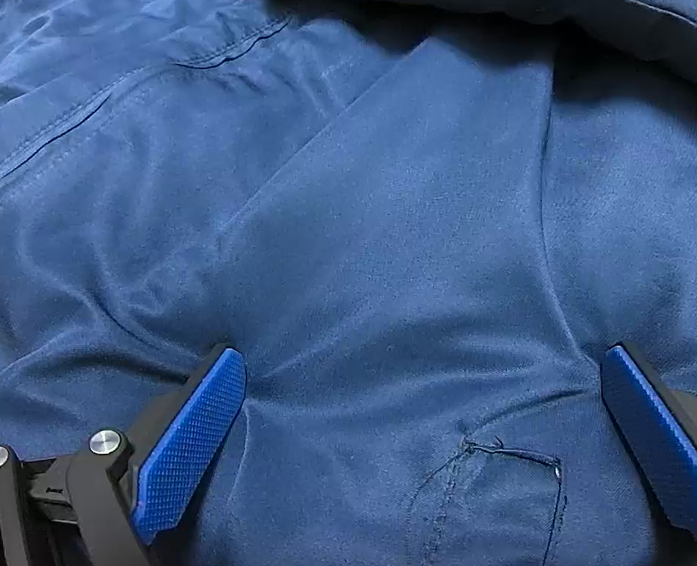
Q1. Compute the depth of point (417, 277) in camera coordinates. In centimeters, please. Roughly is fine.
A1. 10

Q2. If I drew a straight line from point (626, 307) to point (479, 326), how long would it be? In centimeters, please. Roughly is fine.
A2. 4

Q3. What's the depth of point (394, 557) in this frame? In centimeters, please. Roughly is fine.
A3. 8

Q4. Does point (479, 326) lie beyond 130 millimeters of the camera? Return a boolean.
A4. False

